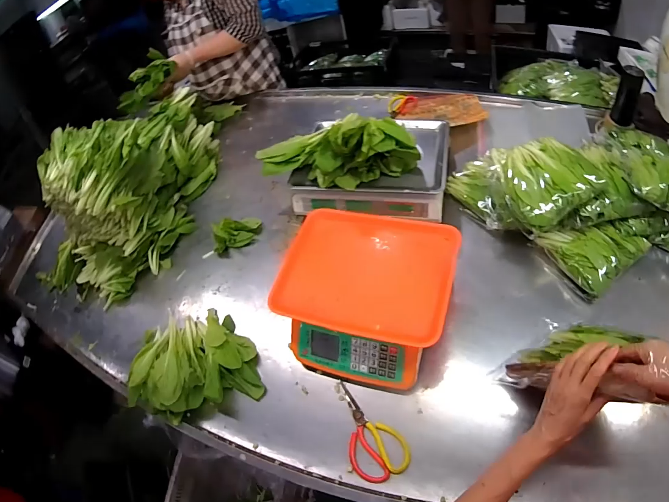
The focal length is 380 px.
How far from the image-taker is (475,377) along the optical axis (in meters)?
0.603

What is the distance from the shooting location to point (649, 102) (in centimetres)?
73.6

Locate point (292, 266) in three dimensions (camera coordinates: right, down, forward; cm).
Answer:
(-7.5, 2.8, 66.7)

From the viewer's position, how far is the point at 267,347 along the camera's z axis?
2.450 feet

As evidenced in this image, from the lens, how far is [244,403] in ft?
2.239

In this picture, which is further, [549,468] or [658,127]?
[658,127]

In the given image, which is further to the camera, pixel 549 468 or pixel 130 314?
pixel 130 314

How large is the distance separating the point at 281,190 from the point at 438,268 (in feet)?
1.730

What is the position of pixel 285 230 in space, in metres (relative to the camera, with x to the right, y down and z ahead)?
(-0.118, -0.048, 0.907)

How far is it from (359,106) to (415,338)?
84.2 cm

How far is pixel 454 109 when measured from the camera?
3.309 ft

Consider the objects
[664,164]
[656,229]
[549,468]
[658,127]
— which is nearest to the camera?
[549,468]

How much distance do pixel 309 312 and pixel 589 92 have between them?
3.703 feet

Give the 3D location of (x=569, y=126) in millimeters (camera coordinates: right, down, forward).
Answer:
(657, -359, 877)

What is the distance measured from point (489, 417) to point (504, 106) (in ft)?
2.893

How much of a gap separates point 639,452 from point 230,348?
78.1 cm

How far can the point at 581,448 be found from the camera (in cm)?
45.6

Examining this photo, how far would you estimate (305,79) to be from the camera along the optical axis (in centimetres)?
214.6

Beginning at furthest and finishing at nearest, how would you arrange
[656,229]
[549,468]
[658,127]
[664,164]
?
[658,127] > [656,229] > [664,164] > [549,468]

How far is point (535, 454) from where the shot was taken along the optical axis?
1.222 ft

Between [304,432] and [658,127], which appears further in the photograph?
[658,127]

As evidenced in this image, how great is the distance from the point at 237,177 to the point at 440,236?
69.7 cm

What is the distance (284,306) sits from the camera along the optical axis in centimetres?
63.8
